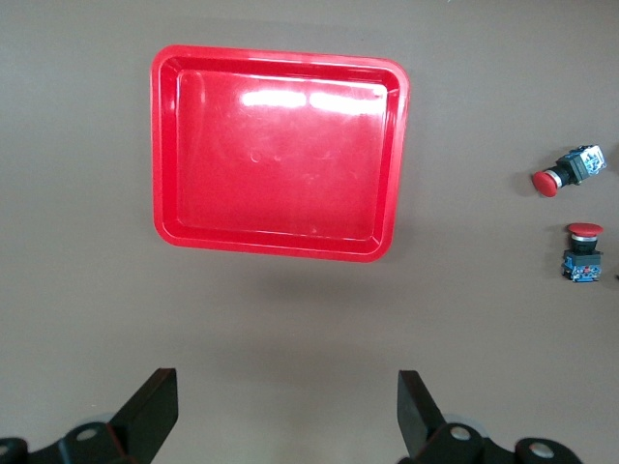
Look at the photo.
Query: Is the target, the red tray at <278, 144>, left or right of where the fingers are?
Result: Left.
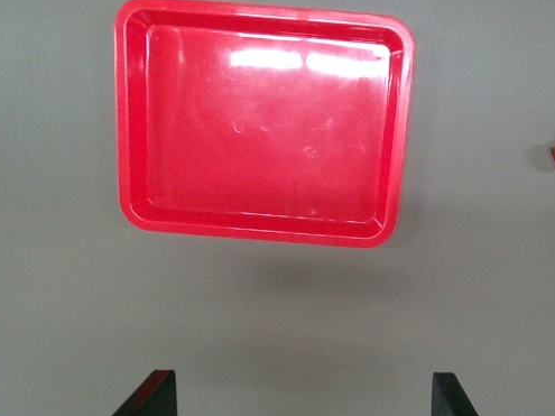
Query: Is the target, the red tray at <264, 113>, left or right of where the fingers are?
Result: Left.
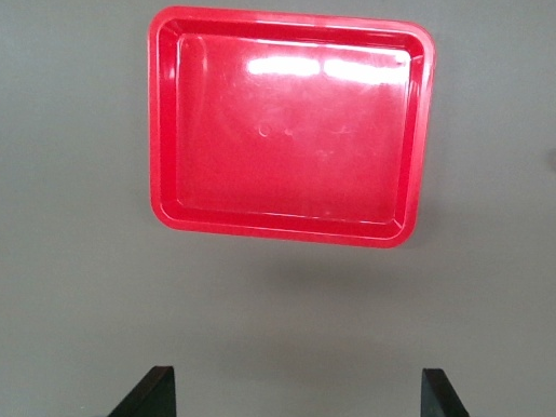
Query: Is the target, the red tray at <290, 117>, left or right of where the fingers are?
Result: Left.
